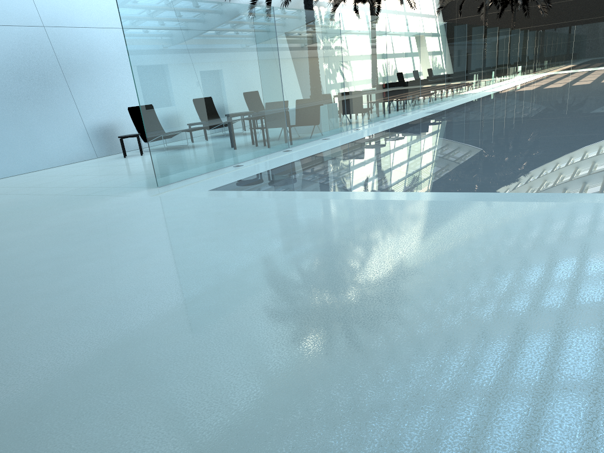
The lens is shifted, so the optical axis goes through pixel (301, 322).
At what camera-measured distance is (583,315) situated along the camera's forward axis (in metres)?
2.72

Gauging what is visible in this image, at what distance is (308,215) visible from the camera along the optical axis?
17.7 feet

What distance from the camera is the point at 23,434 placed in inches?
89.4

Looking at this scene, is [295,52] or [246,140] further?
[295,52]

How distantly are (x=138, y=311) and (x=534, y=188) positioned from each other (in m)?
4.43

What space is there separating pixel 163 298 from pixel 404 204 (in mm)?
2904

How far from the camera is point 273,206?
19.7 ft

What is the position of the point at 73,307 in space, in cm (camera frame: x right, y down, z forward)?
(-162, -10, 365)

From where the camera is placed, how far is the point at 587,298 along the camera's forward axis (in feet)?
9.49

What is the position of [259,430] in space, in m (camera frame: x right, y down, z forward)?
(-0.17, 0.44, 2.11)

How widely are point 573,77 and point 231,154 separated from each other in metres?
25.0

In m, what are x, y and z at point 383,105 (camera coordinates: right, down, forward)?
(2.37, -6.30, 14.94)

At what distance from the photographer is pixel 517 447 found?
1.85 m

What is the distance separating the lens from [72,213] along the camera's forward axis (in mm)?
6965

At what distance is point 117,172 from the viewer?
1054cm

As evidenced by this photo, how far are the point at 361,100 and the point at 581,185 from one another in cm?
947

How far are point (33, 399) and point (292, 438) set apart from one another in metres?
1.38

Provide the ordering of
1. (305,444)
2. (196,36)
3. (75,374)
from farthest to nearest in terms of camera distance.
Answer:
(196,36), (75,374), (305,444)

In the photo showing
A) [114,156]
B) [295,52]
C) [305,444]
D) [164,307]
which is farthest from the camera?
[114,156]

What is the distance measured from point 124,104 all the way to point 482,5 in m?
29.8

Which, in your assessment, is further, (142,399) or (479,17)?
(479,17)

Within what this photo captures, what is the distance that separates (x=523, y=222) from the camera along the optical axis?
4.35 metres

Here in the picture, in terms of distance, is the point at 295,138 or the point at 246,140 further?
the point at 295,138
